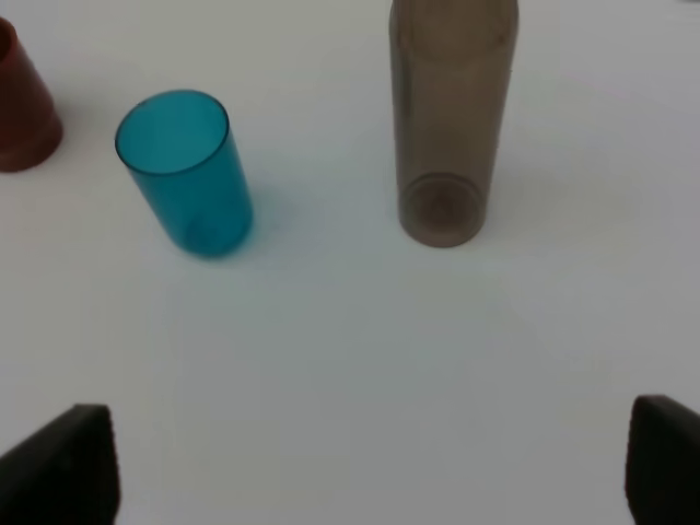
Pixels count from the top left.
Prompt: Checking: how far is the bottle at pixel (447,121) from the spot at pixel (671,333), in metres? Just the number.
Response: 0.201

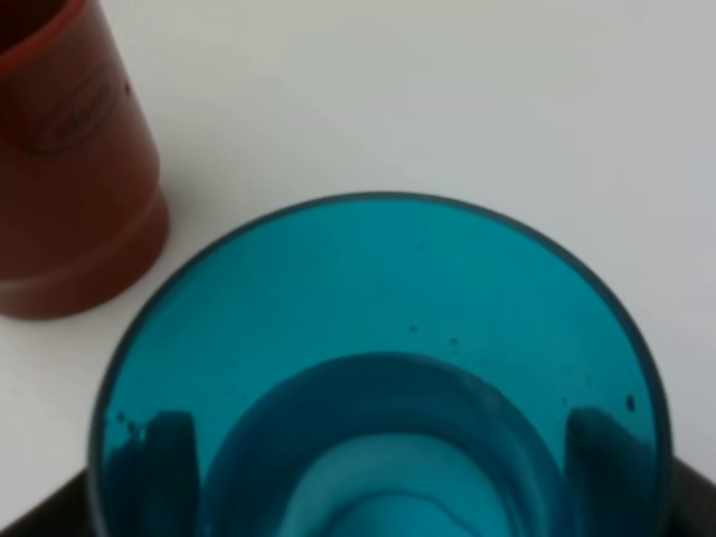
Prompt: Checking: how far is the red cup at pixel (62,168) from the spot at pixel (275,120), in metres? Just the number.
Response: 0.102

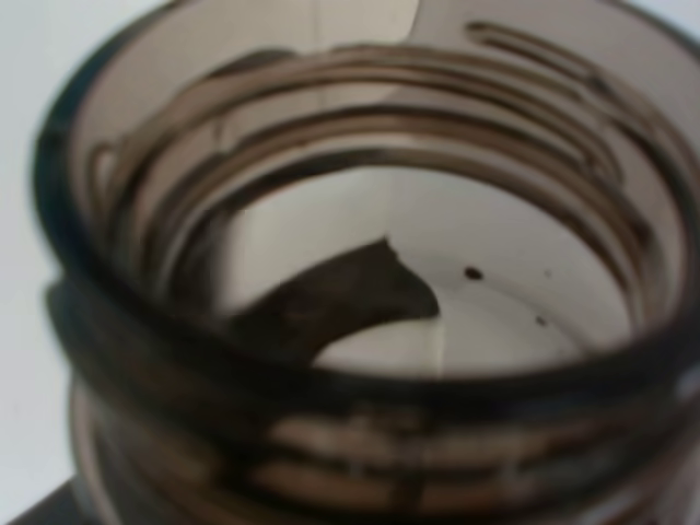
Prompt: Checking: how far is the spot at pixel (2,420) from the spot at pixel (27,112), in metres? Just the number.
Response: 0.100

